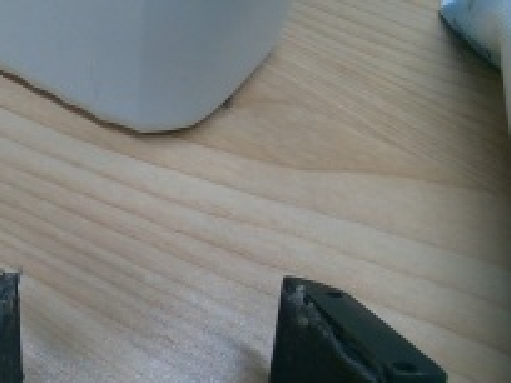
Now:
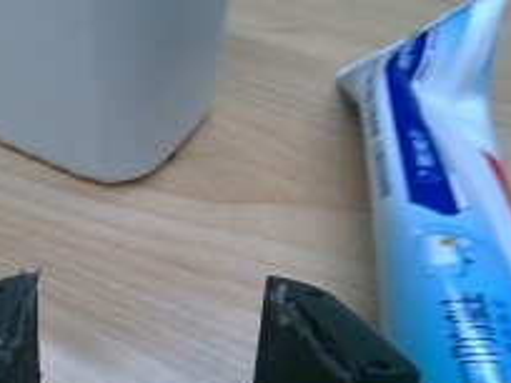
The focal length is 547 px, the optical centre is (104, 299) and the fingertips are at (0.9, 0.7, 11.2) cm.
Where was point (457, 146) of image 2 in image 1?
out of view
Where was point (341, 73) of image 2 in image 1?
[447, 3]
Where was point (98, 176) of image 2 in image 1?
[131, 123]
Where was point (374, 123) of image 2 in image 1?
out of view
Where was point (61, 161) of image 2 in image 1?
[81, 100]
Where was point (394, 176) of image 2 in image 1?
out of view
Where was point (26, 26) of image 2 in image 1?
out of view
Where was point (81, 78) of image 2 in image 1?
out of view
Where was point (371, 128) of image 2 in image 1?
out of view
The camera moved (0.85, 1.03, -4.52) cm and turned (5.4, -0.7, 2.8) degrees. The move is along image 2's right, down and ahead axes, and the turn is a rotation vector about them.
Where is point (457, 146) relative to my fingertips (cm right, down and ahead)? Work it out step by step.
Same point in image 1: out of view, so can't triangulate
Depth ≈ 15.5 cm
Right of the camera = (x - centre x) · depth / focal length = (457 - 104) · 15.5 / 547 = 10.0 cm
Down from the camera = (y - centre y) · depth / focal length = (146 - 299) · 15.5 / 547 = -4.3 cm
Offset = (right, down, depth) - fingertips = (10.0, -4.3, 15.5) - (0.9, 0.7, 11.2) = (9.1, -5.0, 4.3) cm
Is that point where the fingertips would close? no
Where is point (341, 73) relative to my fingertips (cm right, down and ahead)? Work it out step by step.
Same point in image 1: (447, 3)
Lens distortion: small
Corrected for the turn = (447, 3) rotated by (-5.4, 0.7, -2.8) degrees = (427, 49)
Parallax in x = 427 - 341 = 86 px
Pixels from centre = 427 - 104 = 323 px
Depth = (focal length · move right - pixels from centre · move ahead) / parallax = (547 · 0.85 - 323 · (-4.52)) / 86 = (464.95 - (-1459.96)) / 86 = 1924.91 / 86 = 22.4 cm
Right of the camera ≈ 9.8 cm
Down from the camera ≈ -9.3 cm
Offset = (right, down, depth) - fingertips = (9.8, -9.3, 22.4) - (0.9, 0.7, 11.2) = (8.9, -10.0, 11.2) cm
Is that point where the fingertips would close? no
